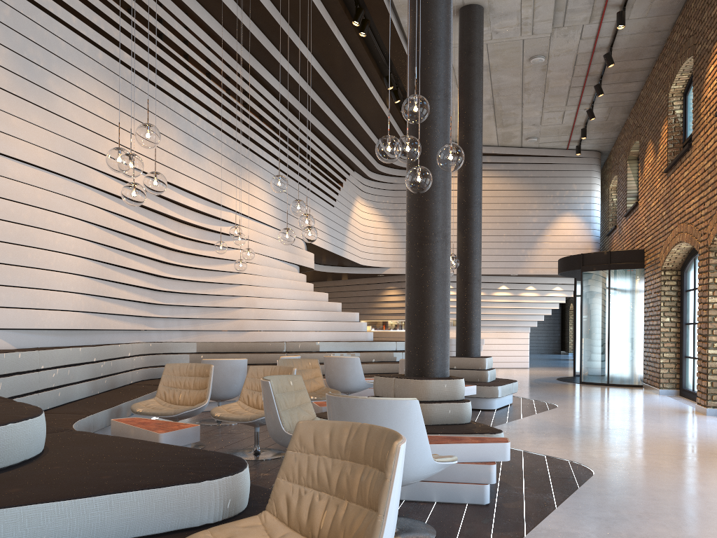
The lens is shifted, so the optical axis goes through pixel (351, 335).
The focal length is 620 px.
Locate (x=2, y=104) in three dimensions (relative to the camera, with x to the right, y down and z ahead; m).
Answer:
(-2.88, -1.91, 5.10)

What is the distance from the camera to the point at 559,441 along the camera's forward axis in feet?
20.2

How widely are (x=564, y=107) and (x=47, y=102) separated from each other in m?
11.6

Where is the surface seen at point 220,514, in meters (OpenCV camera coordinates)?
(-0.48, 0.65, 2.25)

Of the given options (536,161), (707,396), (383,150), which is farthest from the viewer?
(536,161)

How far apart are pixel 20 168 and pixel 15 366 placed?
69.7 inches

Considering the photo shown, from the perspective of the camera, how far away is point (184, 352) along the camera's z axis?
928 centimetres

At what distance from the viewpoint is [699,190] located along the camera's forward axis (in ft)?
28.4

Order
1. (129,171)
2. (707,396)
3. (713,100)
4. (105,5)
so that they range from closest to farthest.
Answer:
1. (129,171)
2. (105,5)
3. (713,100)
4. (707,396)

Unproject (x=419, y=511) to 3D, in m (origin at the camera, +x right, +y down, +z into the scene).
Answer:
(0.41, 1.06, 3.73)

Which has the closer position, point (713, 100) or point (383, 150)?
point (383, 150)

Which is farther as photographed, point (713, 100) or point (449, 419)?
point (713, 100)

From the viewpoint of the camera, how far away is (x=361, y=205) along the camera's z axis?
16556mm

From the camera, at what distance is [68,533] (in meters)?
1.95

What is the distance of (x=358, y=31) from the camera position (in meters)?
10.2

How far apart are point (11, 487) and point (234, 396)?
5.11 meters

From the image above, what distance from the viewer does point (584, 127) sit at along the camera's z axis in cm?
1514

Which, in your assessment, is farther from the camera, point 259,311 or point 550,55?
point 550,55

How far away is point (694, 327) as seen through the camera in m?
10.2

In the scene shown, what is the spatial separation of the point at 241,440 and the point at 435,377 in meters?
2.20

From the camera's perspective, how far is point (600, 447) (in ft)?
19.2

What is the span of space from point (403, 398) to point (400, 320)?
15.8m

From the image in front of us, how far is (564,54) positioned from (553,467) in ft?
29.7
